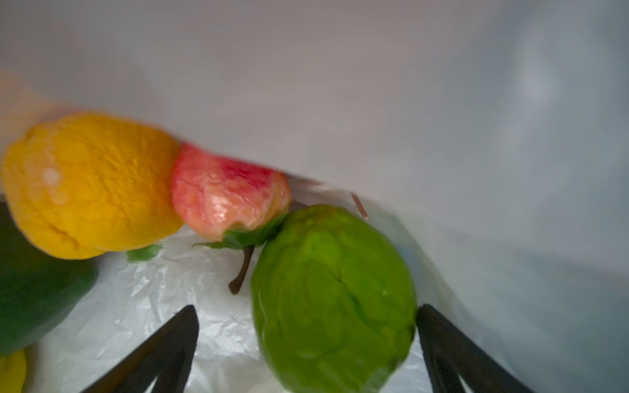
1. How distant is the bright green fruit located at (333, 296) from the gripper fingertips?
2.1 centimeters
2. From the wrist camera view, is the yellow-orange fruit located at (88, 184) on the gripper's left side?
Yep
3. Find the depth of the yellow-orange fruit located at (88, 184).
8.3 centimeters
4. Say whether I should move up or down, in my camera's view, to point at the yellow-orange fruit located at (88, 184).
Up
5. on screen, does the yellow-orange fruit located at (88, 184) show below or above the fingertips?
Above
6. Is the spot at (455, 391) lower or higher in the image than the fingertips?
Lower
